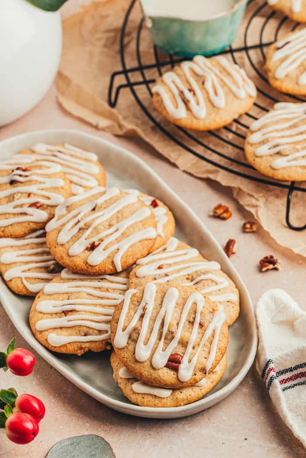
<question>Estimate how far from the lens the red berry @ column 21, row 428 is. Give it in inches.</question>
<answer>15.7 in</answer>
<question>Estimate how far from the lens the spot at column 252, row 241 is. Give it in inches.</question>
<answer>20.6 in</answer>
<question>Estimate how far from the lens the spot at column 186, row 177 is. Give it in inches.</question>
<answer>22.4 in</answer>
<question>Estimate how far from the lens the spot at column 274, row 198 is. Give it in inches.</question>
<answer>21.2 in</answer>
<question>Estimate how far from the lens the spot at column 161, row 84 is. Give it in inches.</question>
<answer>23.1 in</answer>
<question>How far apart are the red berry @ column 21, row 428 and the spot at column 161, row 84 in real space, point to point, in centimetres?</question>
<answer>29.0 cm</answer>
